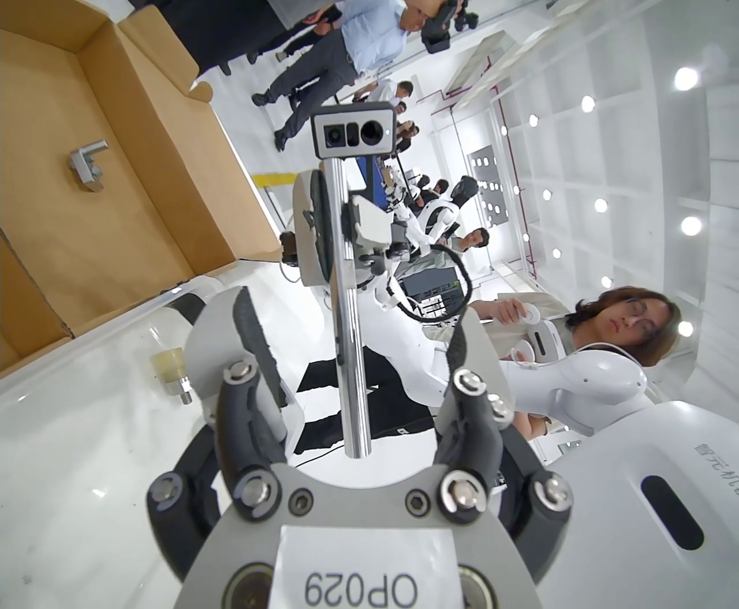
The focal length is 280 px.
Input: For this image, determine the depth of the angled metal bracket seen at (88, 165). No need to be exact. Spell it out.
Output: twenty-six centimetres
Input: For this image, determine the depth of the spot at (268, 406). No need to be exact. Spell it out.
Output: eight centimetres
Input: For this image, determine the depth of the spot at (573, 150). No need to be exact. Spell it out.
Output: three hundred eighty-eight centimetres
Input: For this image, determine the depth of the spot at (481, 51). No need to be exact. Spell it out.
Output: four hundred fifty-seven centimetres
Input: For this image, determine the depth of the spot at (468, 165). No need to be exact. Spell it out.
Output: five hundred sixty-one centimetres
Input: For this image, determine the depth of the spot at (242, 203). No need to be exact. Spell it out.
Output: fifty centimetres
